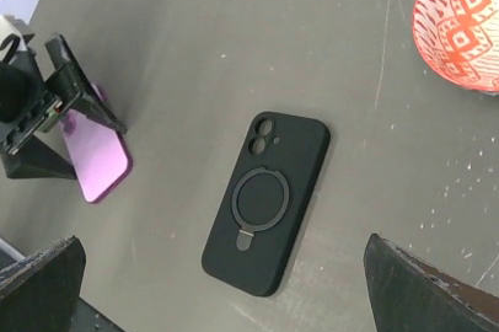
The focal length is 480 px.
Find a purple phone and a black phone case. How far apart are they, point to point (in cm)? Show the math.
Purple phone: at (97, 150), depth ≈ 54.2 cm
Black phone case: at (258, 218), depth ≈ 39.5 cm
Offset across the image ≈ 18.6 cm
Depth offset = 54.2 - 39.5 = 14.7 cm
Distance = sqrt(offset across the image^2 + depth offset^2) = sqrt(18.6^2 + 14.7^2) = 23.7 cm
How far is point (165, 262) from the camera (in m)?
0.451
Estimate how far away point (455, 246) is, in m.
0.319
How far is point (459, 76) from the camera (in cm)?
31.2
